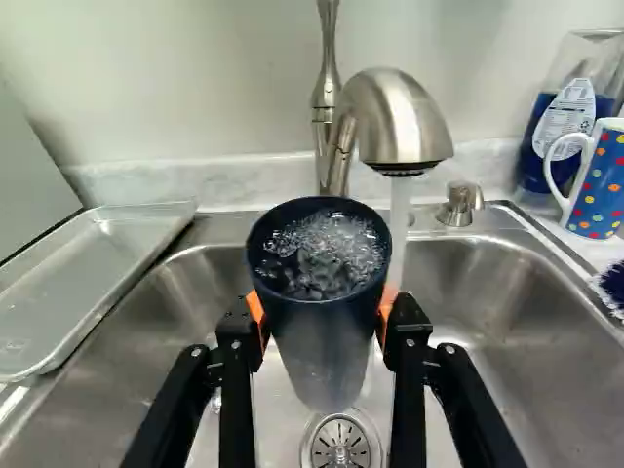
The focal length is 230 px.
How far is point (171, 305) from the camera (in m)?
0.360
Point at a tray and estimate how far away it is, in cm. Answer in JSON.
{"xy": [61, 285], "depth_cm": 32.1}
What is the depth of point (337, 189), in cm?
32.1
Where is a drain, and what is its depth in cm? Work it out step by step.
Pixel: (338, 441)
Endpoints: (304, 438), (377, 438)
Span in the image = 377 − 304 = 73 px
Actual span ≈ 10.6 cm
Distance from the camera = focal length × actual span / span in the image = 230 × 10.6 / 73 = 33.4 cm
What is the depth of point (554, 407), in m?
0.260
